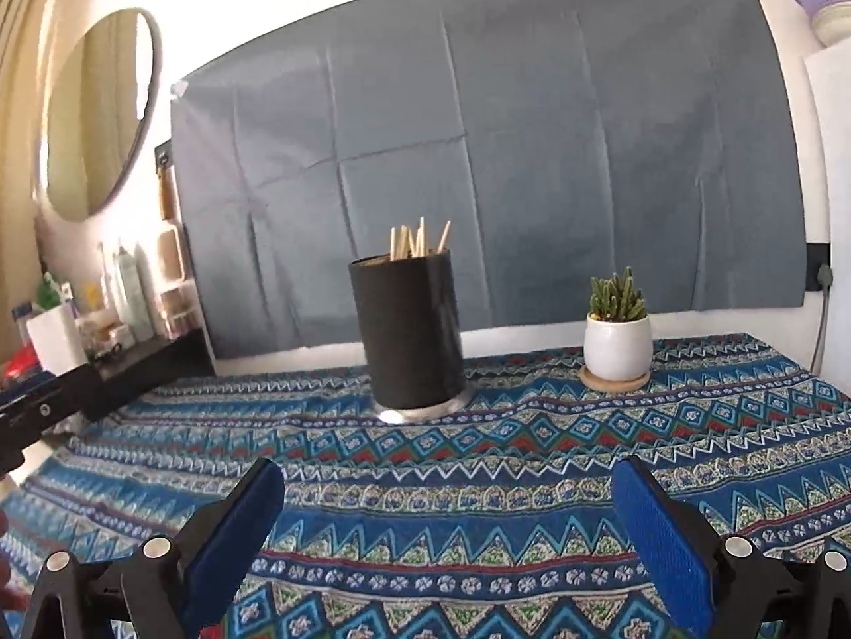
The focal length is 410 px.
Pulling the green cactus toward the side edge of the photo it's closest to: right or left?
Right.
False or true: the green cactus is not larger than the black cylindrical holder at (408, 308) in real life?
True.
A slot cut to match the width of the black cylindrical holder at (408, 308) is used for the green cactus. Is the slot too wide or too narrow for it?
Too wide.
For someone facing the lens head-on, which arm, right or left, would have to reach across their body to touch the green cactus?
Right.
